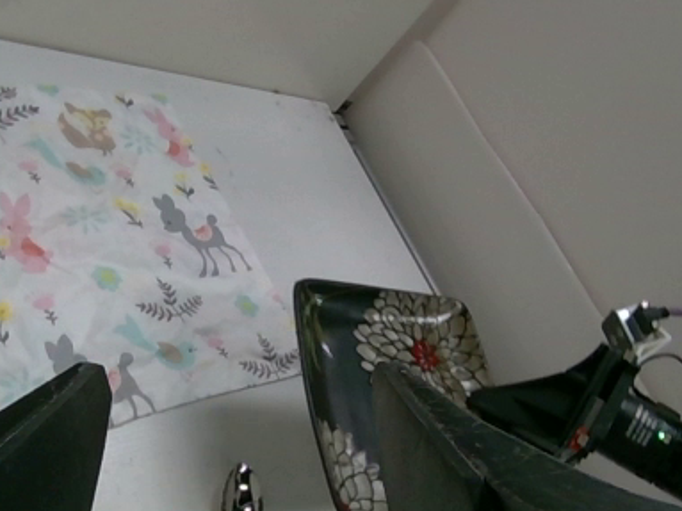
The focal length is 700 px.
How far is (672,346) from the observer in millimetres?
804

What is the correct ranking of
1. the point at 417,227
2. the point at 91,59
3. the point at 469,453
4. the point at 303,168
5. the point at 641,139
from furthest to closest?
the point at 417,227
the point at 303,168
the point at 641,139
the point at 91,59
the point at 469,453

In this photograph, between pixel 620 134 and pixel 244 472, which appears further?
pixel 620 134

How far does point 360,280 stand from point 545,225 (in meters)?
0.25

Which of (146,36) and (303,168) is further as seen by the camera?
(303,168)

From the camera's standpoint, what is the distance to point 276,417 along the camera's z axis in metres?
0.61

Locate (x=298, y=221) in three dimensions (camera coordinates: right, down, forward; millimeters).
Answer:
(-51, -38, 811)

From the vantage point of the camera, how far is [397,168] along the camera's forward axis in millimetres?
1025

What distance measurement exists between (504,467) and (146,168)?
64.7 cm

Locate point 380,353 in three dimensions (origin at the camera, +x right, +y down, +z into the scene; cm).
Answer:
(3.1, 8.1, 58.0)

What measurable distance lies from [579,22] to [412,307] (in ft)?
1.49

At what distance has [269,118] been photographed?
35.54 inches

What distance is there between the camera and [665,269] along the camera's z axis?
31.77 inches

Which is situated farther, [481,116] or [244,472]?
[481,116]

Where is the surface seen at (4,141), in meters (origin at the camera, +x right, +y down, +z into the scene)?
(-0.292, -0.100, 0.582)

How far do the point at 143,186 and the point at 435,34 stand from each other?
502 mm

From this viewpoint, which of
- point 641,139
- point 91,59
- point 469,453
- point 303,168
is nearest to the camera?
point 469,453

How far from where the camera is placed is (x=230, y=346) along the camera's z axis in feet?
2.06

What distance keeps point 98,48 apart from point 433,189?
1.572 feet

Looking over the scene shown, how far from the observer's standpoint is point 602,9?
845 millimetres

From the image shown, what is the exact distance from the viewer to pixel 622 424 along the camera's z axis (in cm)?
55.5

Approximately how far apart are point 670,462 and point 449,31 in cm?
63.2

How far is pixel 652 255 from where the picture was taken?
81.5 cm
